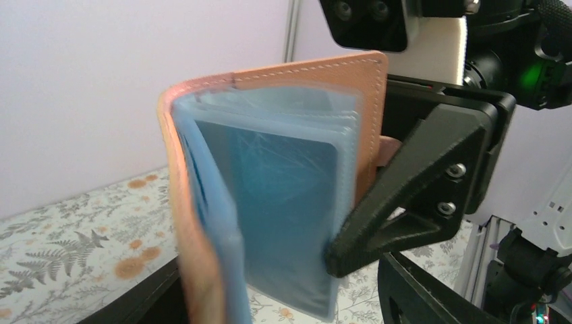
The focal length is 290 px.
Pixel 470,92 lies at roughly 12.9 cm from the camera.
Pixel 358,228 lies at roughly 10.2 cm from the camera.
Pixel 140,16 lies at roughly 59.6 cm from the camera.
